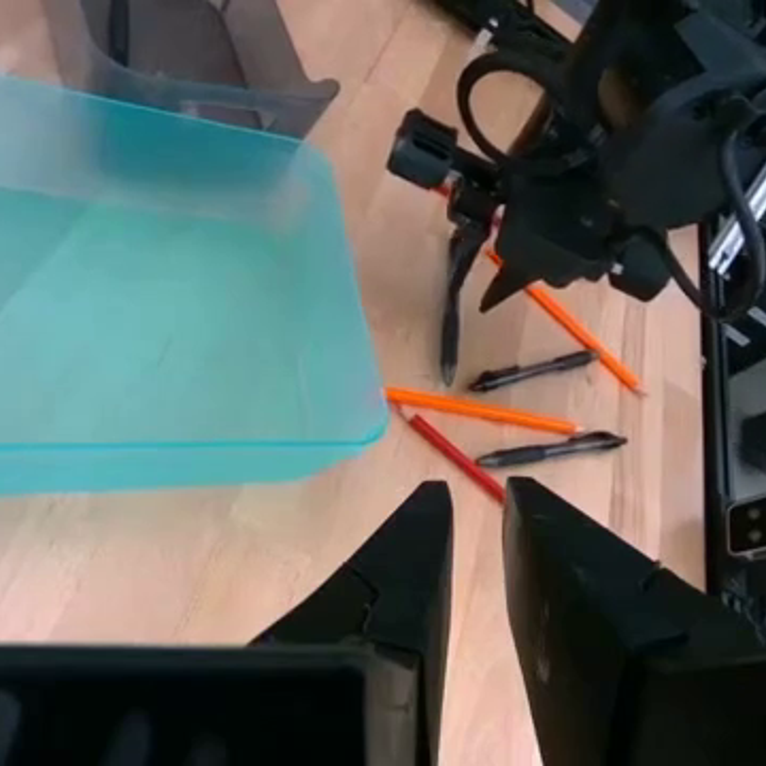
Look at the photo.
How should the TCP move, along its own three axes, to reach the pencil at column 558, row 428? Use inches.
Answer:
right by 4 inches, then down by 5 inches, then forward by 14 inches
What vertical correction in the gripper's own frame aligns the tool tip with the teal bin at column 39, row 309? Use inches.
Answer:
down by 1 inch
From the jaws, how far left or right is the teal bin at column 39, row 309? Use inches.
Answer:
left by 8 inches
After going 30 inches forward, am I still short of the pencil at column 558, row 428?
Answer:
no
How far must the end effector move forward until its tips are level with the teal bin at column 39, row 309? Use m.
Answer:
around 0.24 metres
